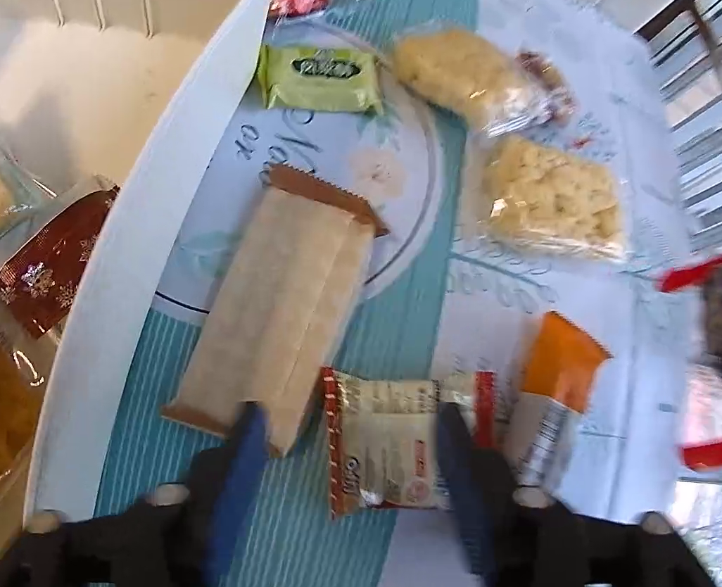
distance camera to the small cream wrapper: 18 centimeters
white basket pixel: (x=123, y=264)
